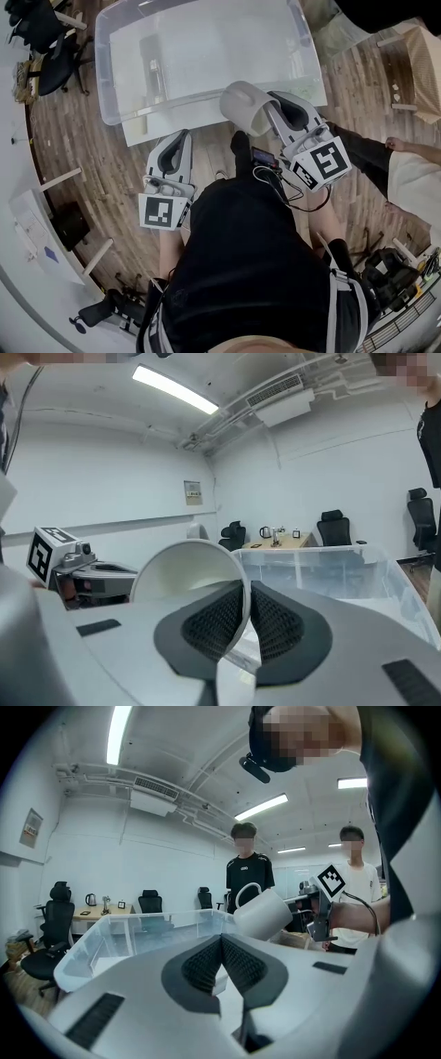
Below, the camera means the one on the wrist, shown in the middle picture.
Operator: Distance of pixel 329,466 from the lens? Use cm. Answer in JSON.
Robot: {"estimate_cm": 173}
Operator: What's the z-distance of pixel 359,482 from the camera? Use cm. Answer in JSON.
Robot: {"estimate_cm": 146}
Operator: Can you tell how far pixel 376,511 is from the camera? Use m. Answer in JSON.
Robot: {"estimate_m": 1.35}
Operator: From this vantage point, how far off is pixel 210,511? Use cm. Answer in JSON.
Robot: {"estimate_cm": 339}
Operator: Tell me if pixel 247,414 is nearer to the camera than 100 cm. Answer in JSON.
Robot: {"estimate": false}
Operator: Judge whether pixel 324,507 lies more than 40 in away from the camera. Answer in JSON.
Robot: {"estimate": true}
